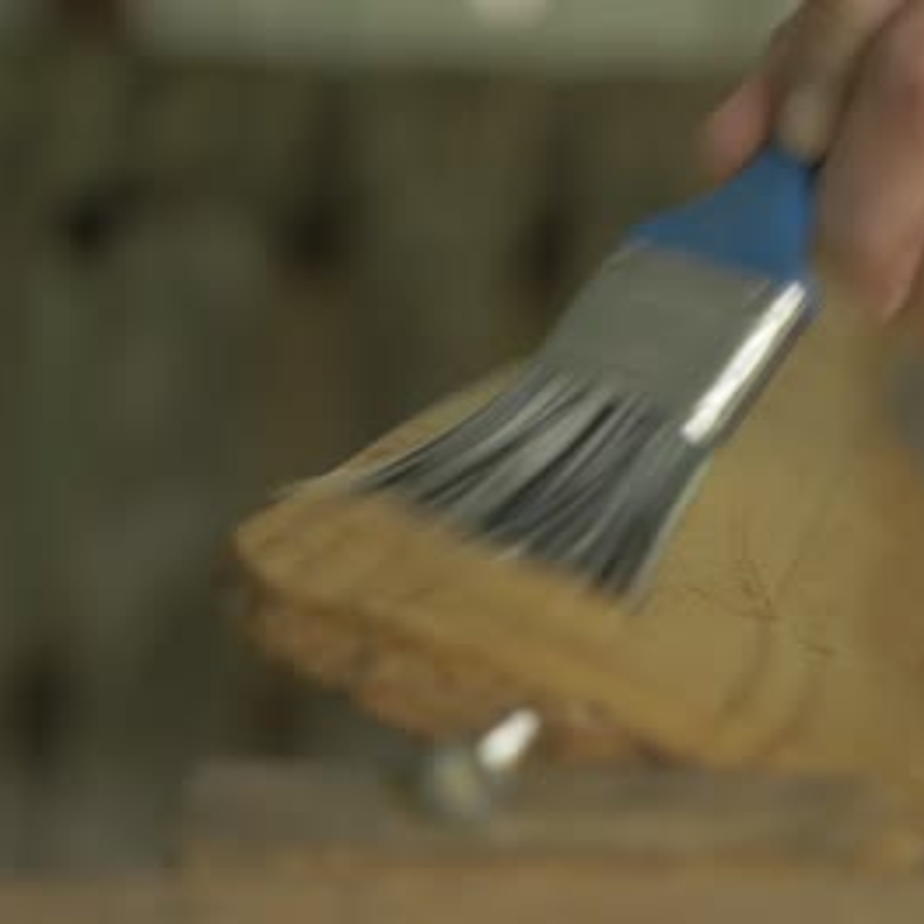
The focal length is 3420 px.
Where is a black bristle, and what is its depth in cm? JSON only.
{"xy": [558, 477], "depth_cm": 62.9}
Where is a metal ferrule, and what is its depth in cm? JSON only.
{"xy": [680, 334], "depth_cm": 65.4}
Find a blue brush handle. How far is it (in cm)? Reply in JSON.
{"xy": [747, 222], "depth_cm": 67.5}
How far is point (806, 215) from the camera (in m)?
0.684
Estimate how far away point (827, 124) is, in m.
0.694
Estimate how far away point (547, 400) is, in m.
0.647
